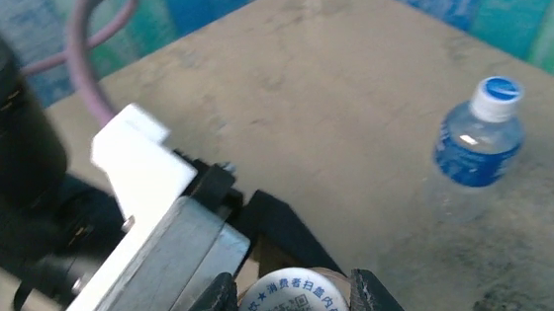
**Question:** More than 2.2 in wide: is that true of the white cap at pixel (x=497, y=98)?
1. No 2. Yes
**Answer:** 1.

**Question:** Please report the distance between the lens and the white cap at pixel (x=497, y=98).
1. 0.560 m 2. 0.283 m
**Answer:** 2.

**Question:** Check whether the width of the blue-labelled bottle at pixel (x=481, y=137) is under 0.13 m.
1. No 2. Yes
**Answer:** 2.

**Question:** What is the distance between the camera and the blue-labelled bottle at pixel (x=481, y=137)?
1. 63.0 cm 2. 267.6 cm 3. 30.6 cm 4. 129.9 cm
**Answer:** 3.

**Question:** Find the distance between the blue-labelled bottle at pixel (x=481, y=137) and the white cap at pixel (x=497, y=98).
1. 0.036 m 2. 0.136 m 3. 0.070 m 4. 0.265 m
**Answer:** 1.

